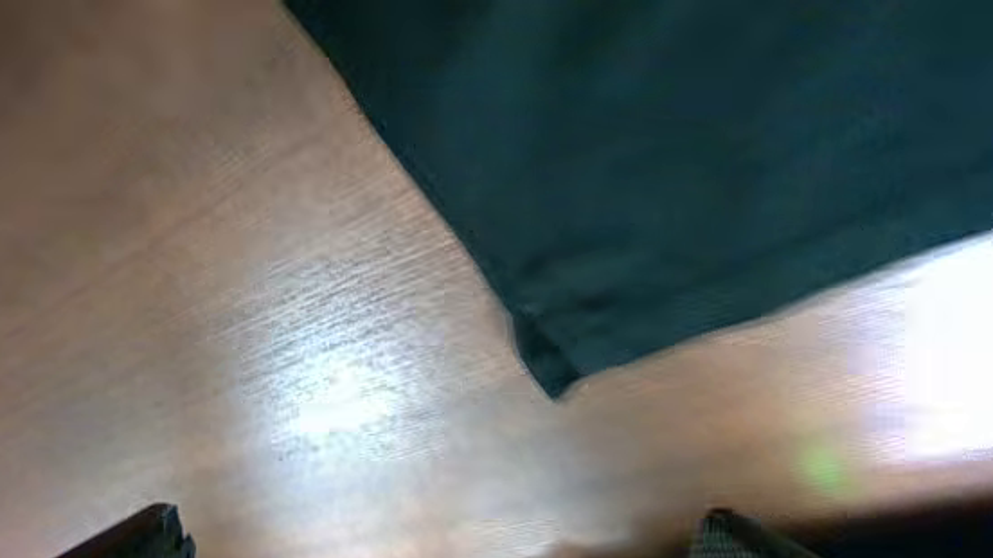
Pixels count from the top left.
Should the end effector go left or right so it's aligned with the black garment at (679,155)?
Right.

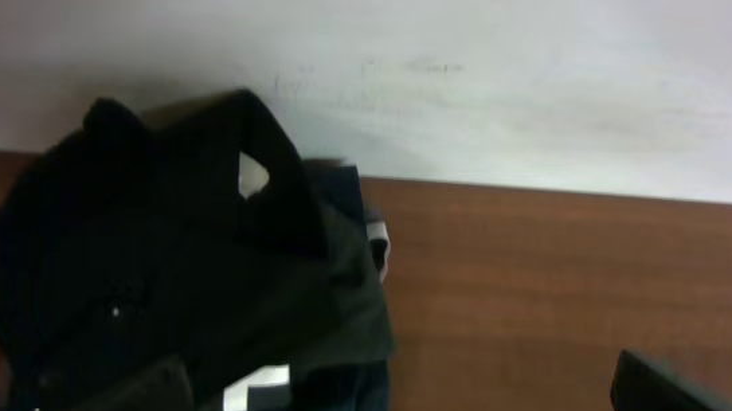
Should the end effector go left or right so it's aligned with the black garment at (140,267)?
Left.

